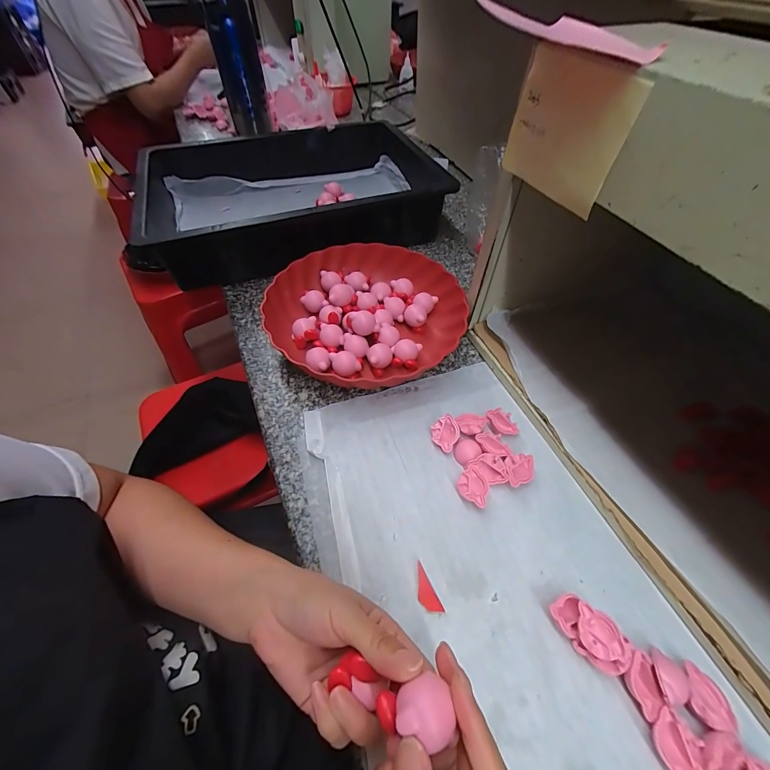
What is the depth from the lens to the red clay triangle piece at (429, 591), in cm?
27.6
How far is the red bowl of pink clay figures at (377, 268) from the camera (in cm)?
43.9
